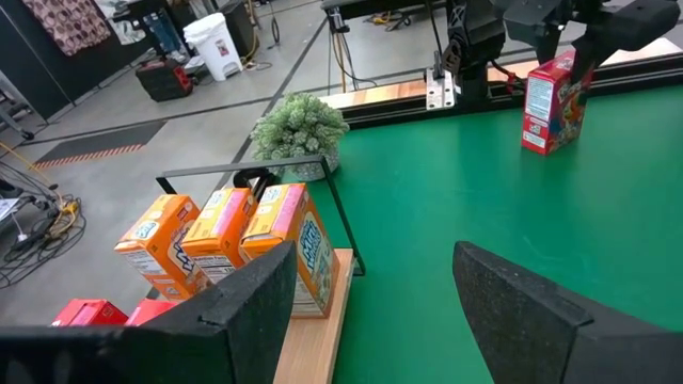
Tool tip up/down in camera frame to the red box seen at column 556, row 96: up
end effector to the black frame rail seen at column 316, row 159 axial: 213 mm
lateral correction for the red box seen at column 556, row 96: 257 mm to the right
